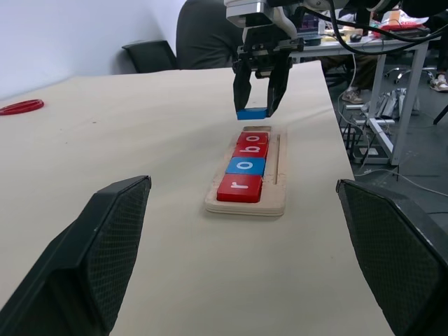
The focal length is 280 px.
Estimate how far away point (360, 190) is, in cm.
8.7
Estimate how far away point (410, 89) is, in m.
1.312
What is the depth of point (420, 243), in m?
0.061
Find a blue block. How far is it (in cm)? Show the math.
Pixel: (249, 166)
Endpoints: (229, 164), (264, 167)
Size in pixels = √((264 − 229)² + (167 − 164)²) = 35 px
True size ≈ 3.1 cm
Distance from the camera = focal length × true size ÷ size in pixels = 280 × 3.1 ÷ 35 = 24.8 cm
